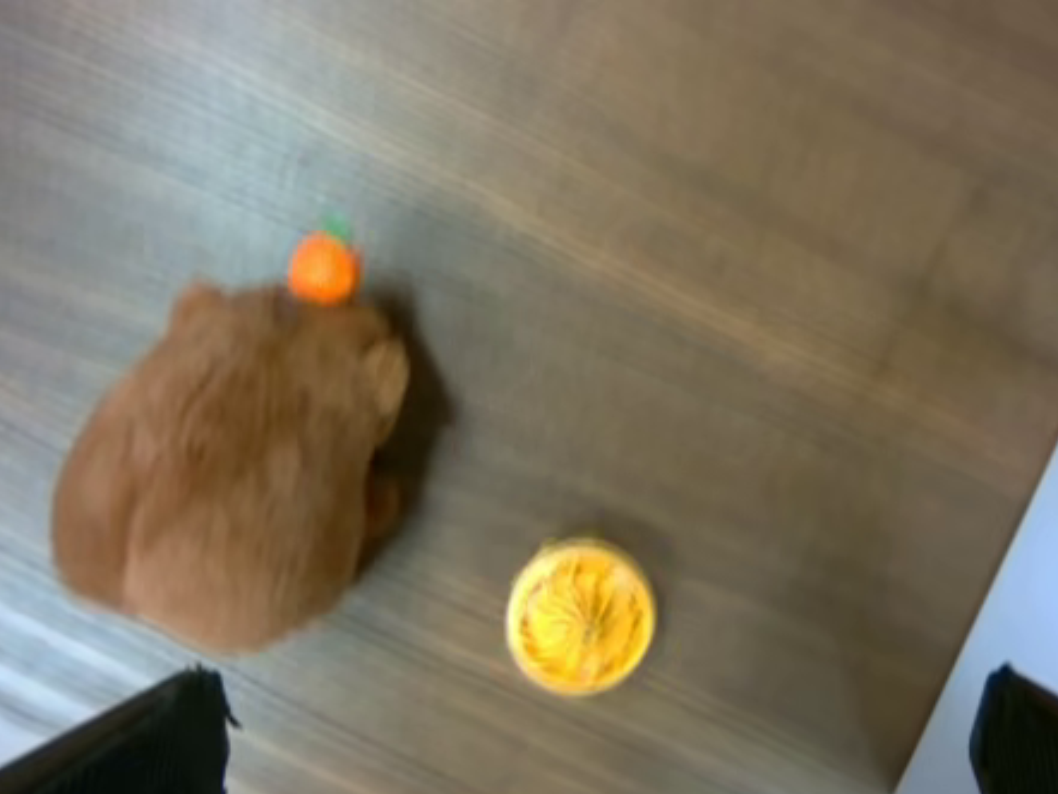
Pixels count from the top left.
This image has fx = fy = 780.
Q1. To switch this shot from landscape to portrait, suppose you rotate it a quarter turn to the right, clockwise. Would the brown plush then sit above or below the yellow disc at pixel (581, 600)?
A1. above

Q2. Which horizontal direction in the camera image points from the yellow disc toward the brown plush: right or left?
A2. left

